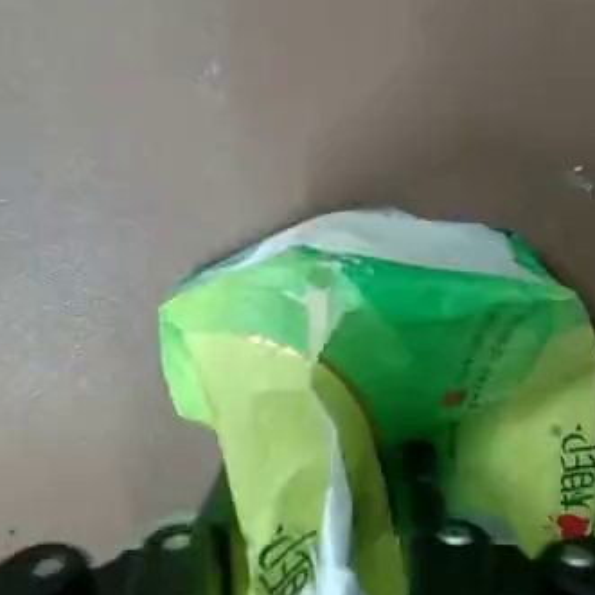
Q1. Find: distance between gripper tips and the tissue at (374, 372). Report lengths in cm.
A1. About 4 centimetres.

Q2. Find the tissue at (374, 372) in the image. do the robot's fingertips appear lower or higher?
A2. Lower.

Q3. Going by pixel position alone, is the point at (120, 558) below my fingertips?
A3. Yes.

